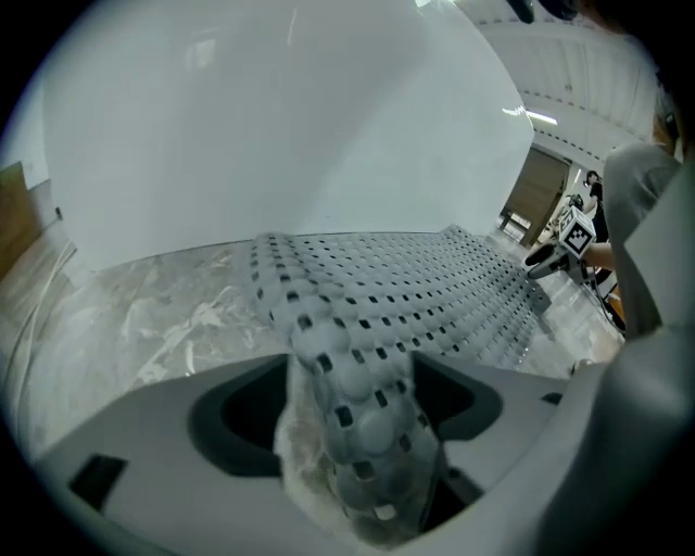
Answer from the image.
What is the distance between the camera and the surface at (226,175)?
0.170 m

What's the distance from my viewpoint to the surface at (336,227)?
0.304 m

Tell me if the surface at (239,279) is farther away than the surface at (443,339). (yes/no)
Yes

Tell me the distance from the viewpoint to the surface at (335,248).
0.264 m

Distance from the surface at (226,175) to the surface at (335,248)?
0.194 m

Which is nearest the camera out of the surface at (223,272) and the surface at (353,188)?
The surface at (223,272)

